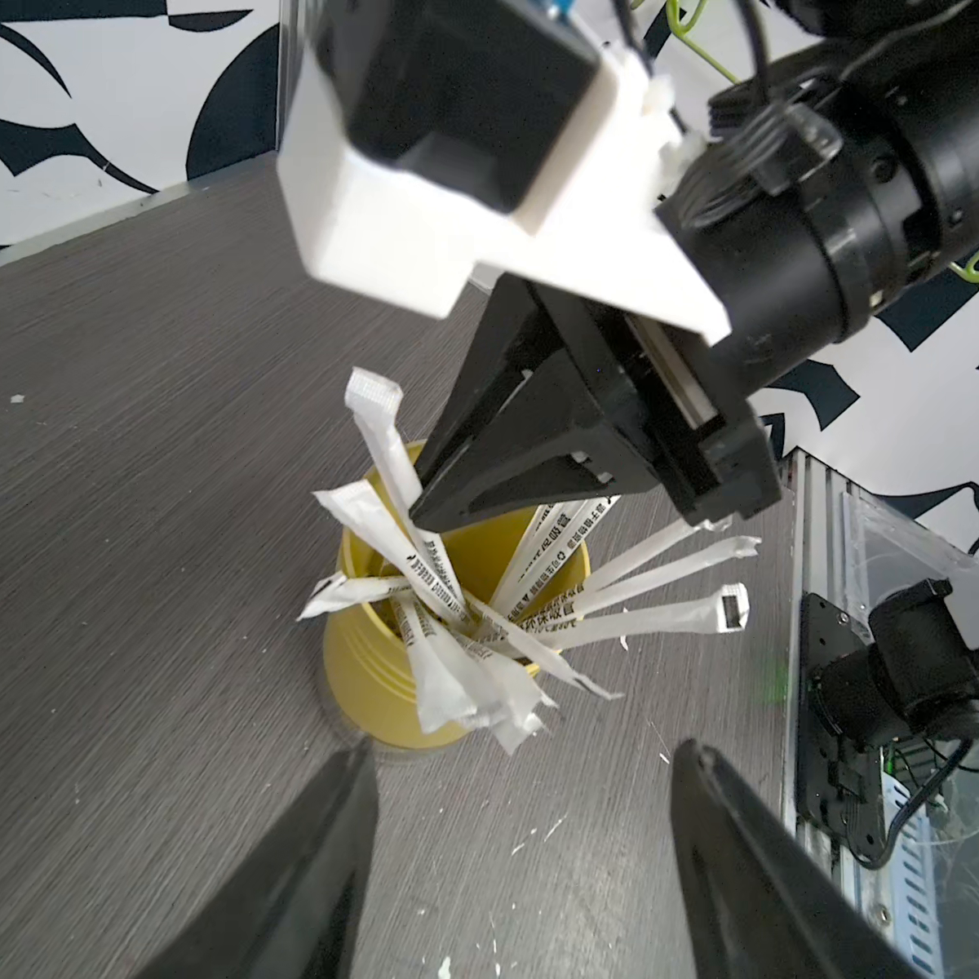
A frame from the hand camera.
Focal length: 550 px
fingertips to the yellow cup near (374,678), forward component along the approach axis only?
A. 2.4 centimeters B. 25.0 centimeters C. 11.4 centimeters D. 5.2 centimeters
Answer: C
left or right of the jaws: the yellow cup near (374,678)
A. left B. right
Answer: A
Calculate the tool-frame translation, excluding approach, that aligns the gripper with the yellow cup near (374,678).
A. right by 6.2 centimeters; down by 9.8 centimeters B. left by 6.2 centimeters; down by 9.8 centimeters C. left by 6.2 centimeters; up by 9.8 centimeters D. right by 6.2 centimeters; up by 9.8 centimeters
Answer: B
